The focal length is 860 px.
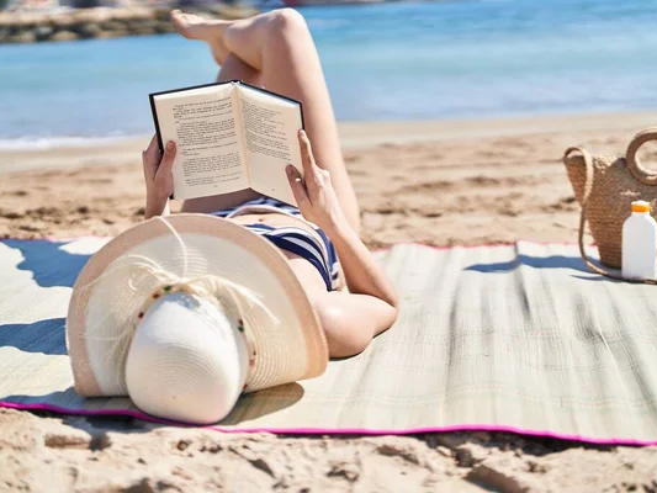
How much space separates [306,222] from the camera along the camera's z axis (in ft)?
8.92

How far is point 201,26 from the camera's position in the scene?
11.5 feet

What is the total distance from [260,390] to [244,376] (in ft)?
0.69

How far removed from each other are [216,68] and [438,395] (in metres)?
11.4

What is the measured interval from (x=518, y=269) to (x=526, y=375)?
3.33 ft

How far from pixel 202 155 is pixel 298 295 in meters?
0.51

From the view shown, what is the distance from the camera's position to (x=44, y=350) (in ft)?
8.65

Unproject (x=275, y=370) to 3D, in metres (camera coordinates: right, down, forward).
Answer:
(-0.13, 0.31, 2.17)

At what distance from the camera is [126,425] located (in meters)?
2.14

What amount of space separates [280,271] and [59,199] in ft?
11.8

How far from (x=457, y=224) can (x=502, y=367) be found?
1944 millimetres

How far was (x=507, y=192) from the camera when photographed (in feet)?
15.8

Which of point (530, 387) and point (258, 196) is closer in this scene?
point (530, 387)

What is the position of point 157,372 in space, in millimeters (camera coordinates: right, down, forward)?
(-393, 290, 1974)

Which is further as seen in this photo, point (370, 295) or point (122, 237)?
point (370, 295)

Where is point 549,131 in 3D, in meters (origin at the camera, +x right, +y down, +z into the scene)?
(1.74, -0.91, 6.74)

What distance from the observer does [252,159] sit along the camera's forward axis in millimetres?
2325

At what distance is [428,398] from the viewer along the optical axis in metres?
2.21

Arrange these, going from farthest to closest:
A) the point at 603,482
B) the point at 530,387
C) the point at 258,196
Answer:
the point at 258,196 → the point at 530,387 → the point at 603,482

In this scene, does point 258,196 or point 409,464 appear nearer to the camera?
point 409,464

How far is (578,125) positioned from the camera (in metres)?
6.93

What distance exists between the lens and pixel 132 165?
20.7 feet

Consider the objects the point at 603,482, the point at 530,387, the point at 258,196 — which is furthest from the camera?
the point at 258,196
